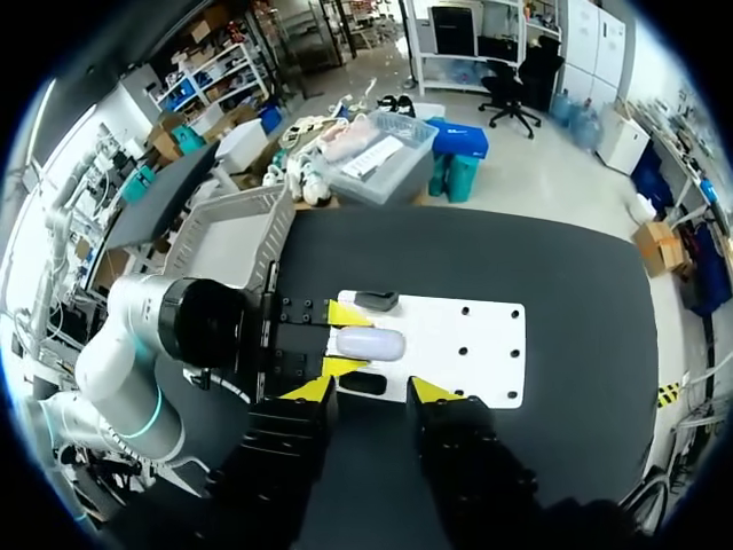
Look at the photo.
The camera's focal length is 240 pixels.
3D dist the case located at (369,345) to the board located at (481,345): 228mm
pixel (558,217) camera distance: 1200mm
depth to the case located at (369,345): 158mm
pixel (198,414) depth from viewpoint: 355mm
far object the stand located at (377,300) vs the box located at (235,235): the box
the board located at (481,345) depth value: 315mm
